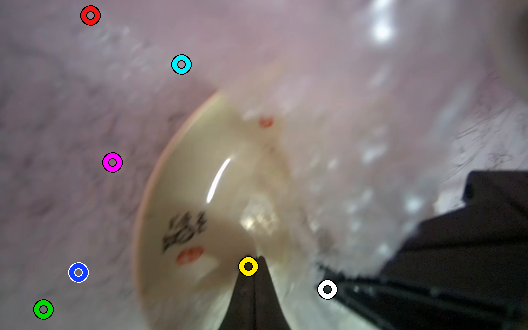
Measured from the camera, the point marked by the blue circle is 77 mm away.
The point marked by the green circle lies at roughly 75 mm from the camera.
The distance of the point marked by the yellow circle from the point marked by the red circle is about 111 mm.
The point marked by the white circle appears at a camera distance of 96 mm.
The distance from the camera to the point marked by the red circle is 66 mm.
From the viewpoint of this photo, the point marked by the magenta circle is 76 mm away.
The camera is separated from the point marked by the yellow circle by 84 mm.
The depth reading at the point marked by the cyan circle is 78 mm.
